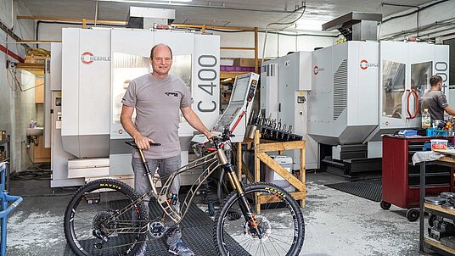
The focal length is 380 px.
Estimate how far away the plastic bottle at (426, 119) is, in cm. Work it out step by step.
Opposite edges: (426, 108), (425, 128)
Physical size: about 31.0 cm
Size in the image = sqrt((426 - 425)^2 + (128 - 108)^2) = 20 px
Depth = focal length * physical size / size in the image = 380 * 31.0 / 20 = 589.0 cm
